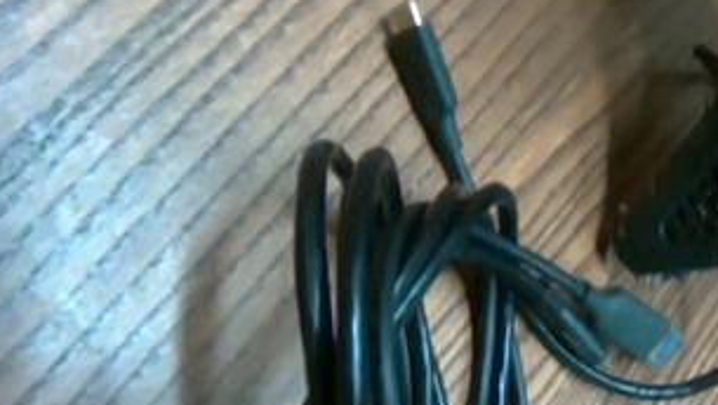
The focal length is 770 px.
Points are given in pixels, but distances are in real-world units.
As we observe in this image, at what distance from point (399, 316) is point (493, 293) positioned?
59 mm

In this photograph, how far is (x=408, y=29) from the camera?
0.680ft

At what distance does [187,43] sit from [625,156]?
139 millimetres

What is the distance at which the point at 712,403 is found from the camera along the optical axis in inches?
9.38

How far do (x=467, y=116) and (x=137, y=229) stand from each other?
93 mm

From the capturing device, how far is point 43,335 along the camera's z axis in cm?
16.2

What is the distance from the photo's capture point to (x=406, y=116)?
8.10 inches

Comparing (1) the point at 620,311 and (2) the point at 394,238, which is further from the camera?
(1) the point at 620,311

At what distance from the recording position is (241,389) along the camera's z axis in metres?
0.18

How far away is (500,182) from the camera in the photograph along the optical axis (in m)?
0.20

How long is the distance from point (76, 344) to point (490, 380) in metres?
0.10

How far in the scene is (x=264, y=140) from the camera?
0.617ft

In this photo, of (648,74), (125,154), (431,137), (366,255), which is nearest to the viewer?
(366,255)

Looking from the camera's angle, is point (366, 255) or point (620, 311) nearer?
point (366, 255)

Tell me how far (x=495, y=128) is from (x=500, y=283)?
0.05 m

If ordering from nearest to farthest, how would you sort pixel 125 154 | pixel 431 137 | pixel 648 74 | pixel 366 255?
pixel 366 255 → pixel 125 154 → pixel 431 137 → pixel 648 74

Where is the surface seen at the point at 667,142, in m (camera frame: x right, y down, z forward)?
(0.105, -0.020, 0.248)

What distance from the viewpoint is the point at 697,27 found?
0.871ft

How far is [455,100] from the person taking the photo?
213 millimetres

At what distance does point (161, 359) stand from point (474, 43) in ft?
0.39

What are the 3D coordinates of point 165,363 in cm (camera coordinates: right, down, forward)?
(-4.0, 3.4, 17.1)

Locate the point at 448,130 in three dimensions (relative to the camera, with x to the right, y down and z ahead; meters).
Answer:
(0.025, -0.020, 0.208)

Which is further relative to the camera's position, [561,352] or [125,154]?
[561,352]
